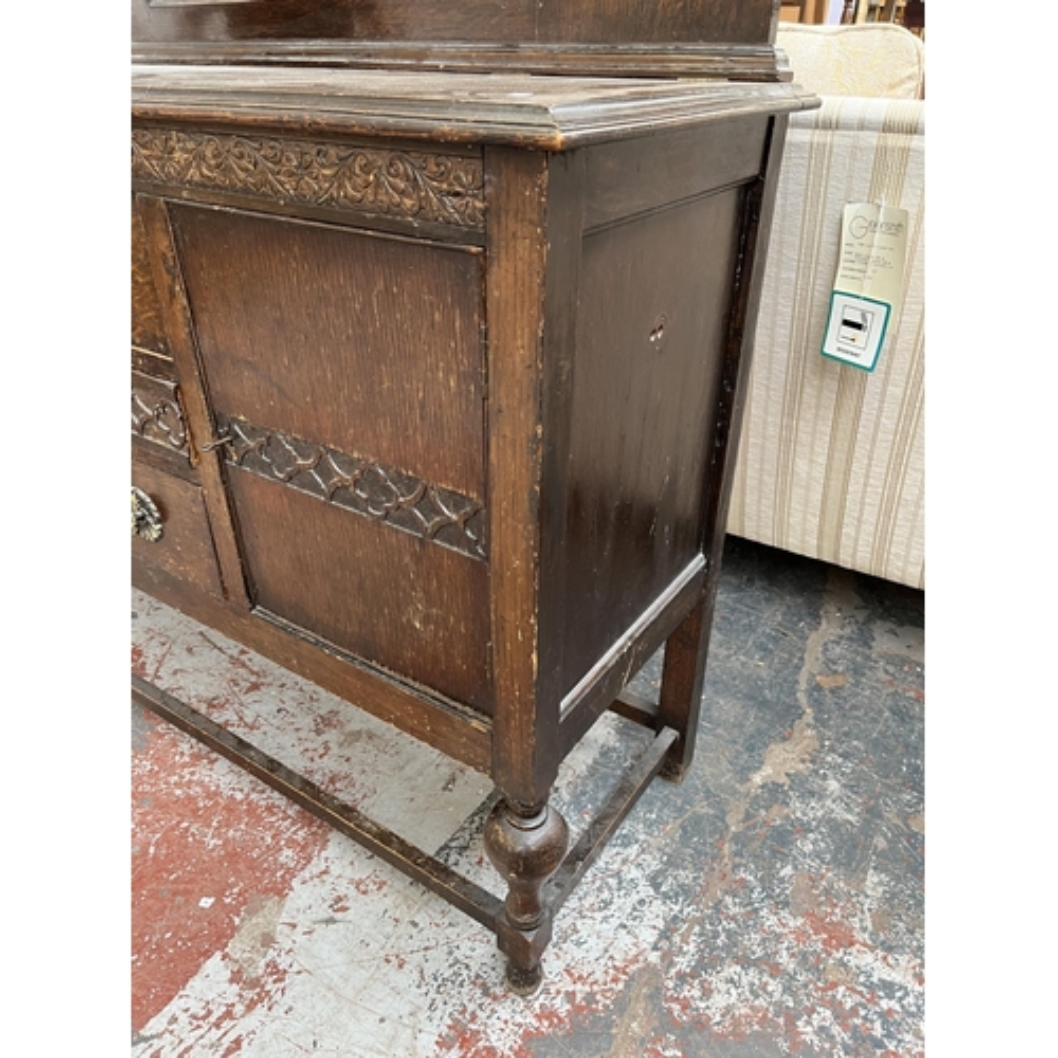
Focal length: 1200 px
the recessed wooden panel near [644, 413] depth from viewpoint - 1.30 m.
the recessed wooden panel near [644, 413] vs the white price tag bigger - The recessed wooden panel.
